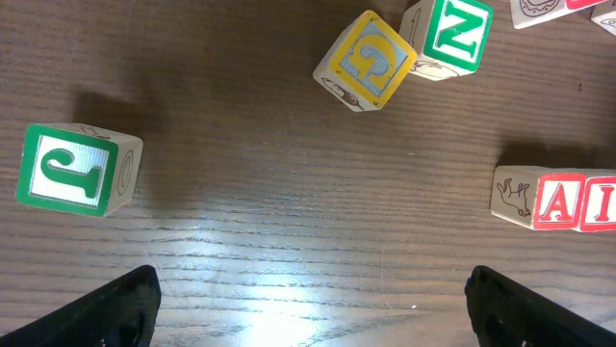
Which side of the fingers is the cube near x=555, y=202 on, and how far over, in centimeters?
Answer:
right: 12.9cm
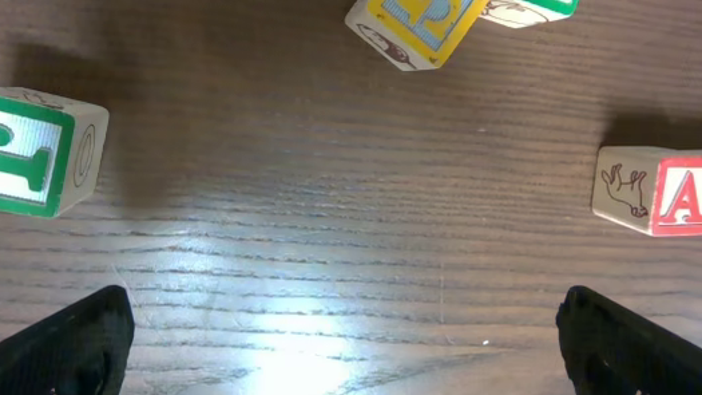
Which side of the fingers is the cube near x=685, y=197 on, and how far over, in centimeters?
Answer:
right: 13.0cm
